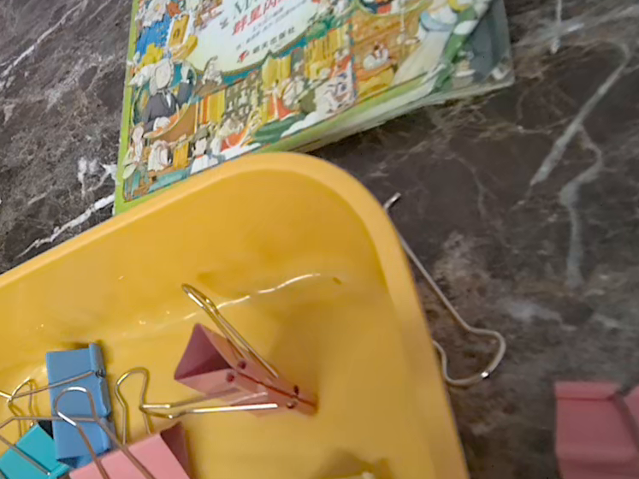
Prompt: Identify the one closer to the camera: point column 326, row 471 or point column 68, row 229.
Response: point column 326, row 471

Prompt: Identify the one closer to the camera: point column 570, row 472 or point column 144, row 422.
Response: point column 570, row 472

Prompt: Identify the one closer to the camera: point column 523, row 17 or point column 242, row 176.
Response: point column 242, row 176

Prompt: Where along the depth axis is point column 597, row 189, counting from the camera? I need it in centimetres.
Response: 21.9 cm

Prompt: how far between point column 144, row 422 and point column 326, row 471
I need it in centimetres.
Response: 8.3 cm

